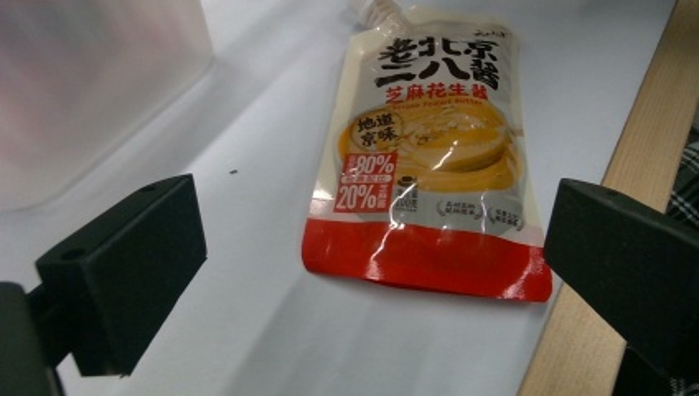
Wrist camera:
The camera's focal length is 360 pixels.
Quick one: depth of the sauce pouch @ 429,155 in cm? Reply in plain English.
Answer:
About 14.7 cm.
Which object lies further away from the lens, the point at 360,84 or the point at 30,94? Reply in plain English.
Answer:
It would be the point at 360,84.
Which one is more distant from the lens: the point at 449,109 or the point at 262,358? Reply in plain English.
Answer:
That's the point at 449,109.
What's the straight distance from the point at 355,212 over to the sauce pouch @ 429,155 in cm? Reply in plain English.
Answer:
About 3.8 cm, straight-line.
